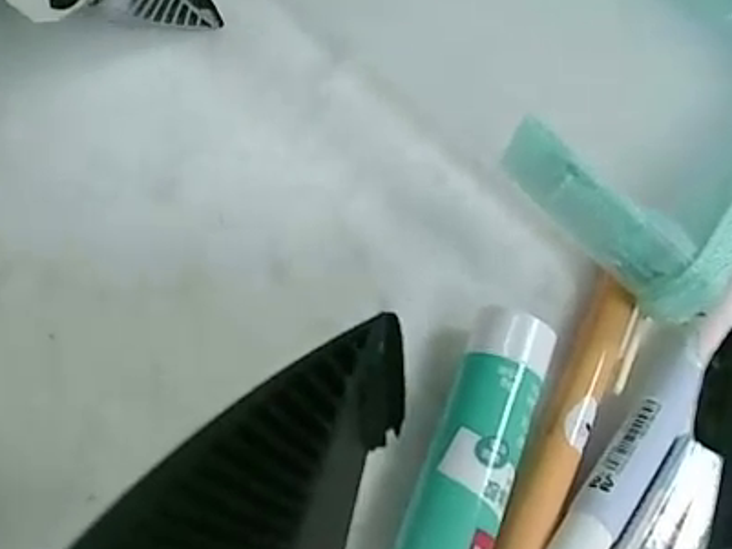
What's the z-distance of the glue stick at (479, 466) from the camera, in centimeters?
About 17.3 cm.
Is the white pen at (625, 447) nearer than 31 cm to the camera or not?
Yes.
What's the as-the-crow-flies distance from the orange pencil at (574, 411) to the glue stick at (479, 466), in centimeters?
About 3.2 cm.
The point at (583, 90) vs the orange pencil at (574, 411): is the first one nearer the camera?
No.
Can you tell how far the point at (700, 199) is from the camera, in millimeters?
About 232 mm.
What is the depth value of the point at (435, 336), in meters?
About 0.200 m.
